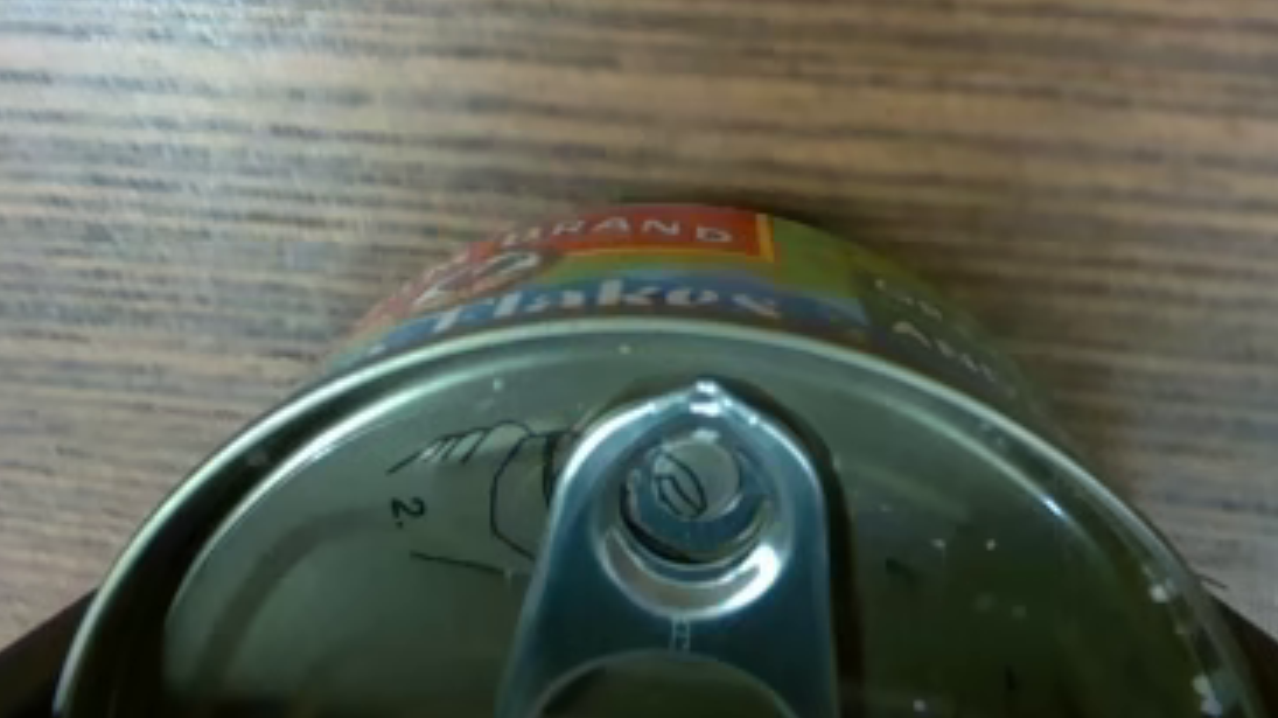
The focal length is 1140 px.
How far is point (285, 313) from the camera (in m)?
0.103
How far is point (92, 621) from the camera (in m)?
0.070
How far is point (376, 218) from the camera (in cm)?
10.0
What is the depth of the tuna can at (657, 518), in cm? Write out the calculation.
Real size ≈ 6.0 cm
Endpoints: (155, 518), (1136, 518)
Size in pixels = 1136 − 155 = 981 px
Distance = focal length × real size / size in pixels = 1140 × 6.0 / 981 = 7.0 cm
